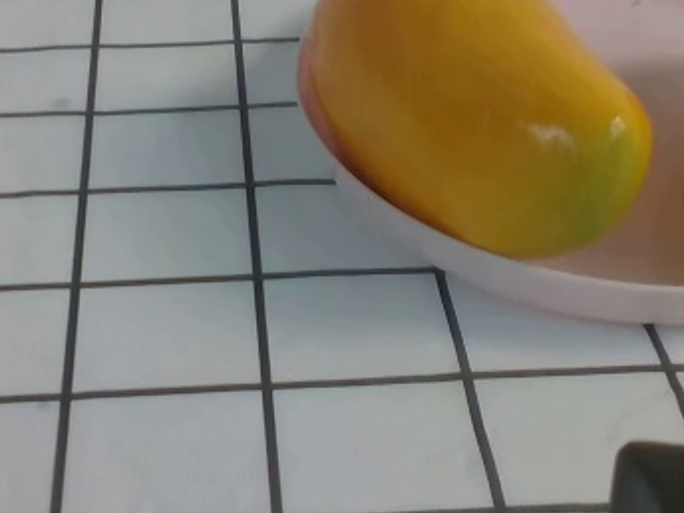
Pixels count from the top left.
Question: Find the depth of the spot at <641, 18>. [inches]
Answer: 16.1 inches

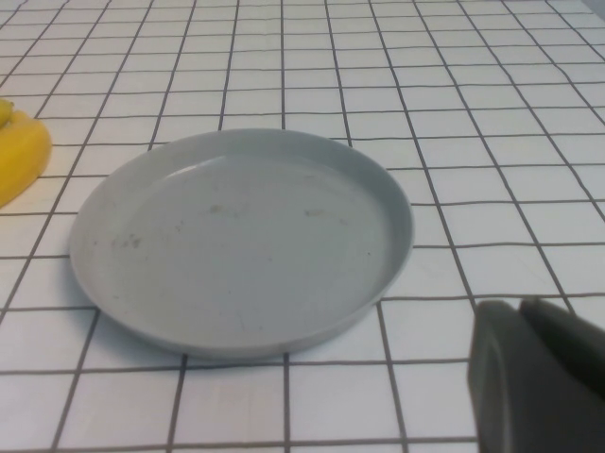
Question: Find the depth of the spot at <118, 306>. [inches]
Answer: 11.8 inches

